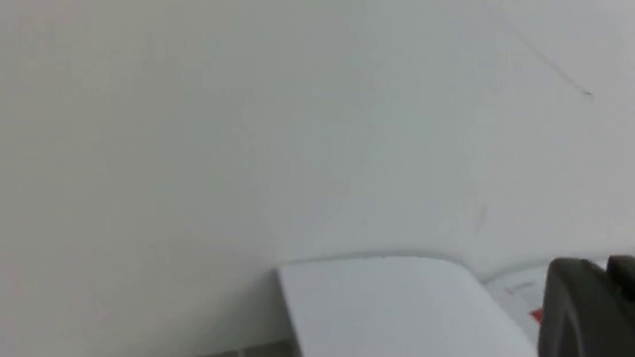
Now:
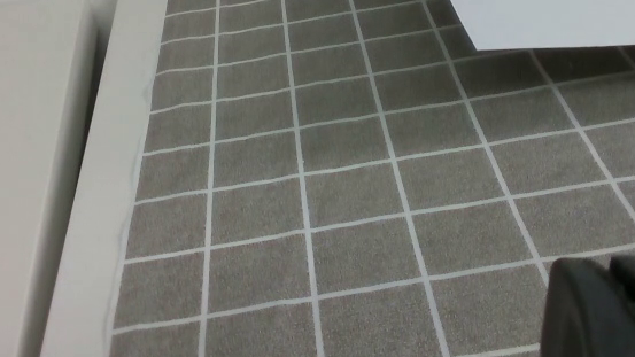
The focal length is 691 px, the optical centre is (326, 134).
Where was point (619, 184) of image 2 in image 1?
out of view
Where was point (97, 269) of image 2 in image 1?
out of view
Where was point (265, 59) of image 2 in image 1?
out of view
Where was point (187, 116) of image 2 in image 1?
out of view
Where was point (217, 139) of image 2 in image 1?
out of view
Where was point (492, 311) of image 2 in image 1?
out of view
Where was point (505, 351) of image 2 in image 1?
out of view
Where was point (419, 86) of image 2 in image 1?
out of view
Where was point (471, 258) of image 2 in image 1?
out of view
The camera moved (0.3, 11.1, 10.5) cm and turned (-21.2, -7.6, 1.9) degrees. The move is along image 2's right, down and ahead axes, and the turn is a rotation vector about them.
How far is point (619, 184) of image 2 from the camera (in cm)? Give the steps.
In image 1: out of view, so can't triangulate
Estimated depth ~ 34.2 cm
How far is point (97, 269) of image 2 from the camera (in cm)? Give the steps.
In image 1: out of view, so can't triangulate
Estimated depth ~ 35.4 cm
